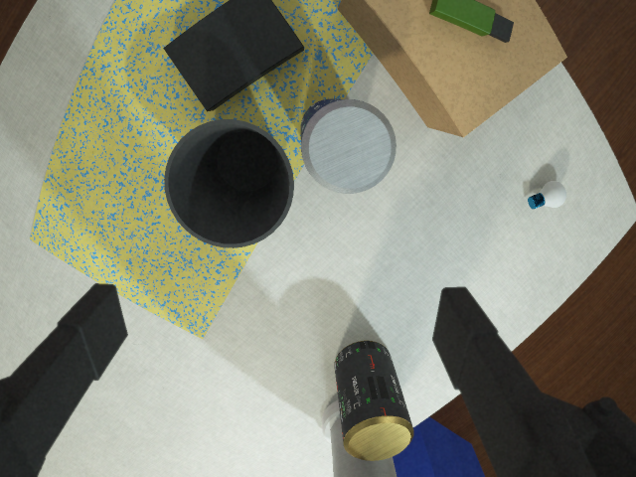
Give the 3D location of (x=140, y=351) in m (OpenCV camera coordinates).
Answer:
(-0.212, 0.136, 0.405)

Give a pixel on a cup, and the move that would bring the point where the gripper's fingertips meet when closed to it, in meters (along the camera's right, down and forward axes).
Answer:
(229, 183), offset (-0.067, -0.074, 0.221)

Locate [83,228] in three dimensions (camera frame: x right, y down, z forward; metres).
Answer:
(-0.246, -0.011, 0.345)

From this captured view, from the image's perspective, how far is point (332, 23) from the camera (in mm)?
290

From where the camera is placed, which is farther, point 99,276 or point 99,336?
point 99,276

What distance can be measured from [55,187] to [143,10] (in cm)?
20.1

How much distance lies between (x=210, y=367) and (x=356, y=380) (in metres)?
0.18

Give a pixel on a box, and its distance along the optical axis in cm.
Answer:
[233, 49], 27.2 cm

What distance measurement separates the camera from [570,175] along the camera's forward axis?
35.0 centimetres

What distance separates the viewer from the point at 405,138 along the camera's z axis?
1.088ft

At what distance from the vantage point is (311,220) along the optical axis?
0.36 meters

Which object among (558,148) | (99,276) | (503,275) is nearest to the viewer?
(558,148)

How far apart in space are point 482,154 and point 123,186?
35.1 cm

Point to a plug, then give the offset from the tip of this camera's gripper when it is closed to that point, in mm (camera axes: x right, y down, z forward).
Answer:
[473,18], offset (117, -169, 94)

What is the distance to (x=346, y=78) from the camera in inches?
12.14

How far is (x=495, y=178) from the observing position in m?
0.35

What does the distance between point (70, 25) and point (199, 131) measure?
8.65 inches

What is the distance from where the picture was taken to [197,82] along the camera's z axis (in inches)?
11.01

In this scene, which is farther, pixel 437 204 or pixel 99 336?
pixel 437 204

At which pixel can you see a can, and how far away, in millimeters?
(347,145), 199 millimeters

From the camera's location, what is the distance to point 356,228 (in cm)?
36.1

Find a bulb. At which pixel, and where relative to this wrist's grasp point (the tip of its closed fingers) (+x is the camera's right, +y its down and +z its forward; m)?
(549, 196), offset (0.248, -0.067, 0.221)
